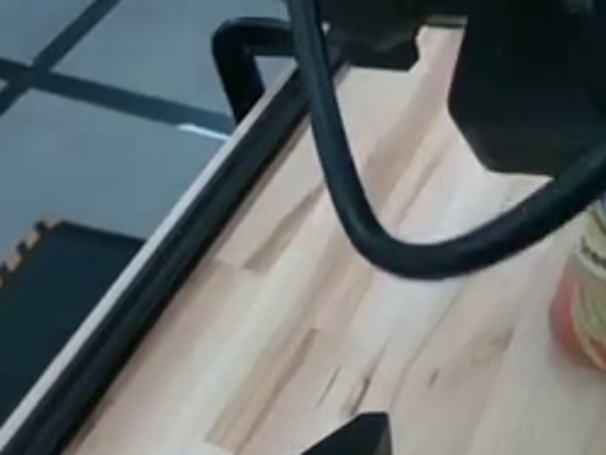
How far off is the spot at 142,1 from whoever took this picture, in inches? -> 97.7
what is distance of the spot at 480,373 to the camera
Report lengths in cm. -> 44.6
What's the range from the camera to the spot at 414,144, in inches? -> 23.0
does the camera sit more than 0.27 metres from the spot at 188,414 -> Yes
